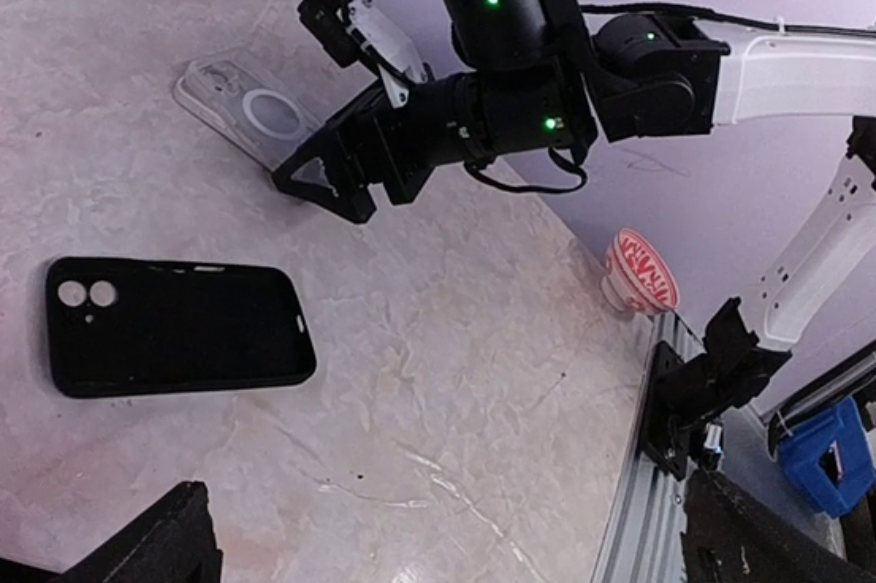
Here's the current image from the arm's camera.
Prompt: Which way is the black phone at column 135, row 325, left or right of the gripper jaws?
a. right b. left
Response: b

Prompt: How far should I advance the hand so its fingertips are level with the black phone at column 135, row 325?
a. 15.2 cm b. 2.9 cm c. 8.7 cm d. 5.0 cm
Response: a

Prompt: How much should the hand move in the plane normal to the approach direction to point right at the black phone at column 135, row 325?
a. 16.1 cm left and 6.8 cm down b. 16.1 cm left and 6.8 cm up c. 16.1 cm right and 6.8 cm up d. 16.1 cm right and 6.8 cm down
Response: a

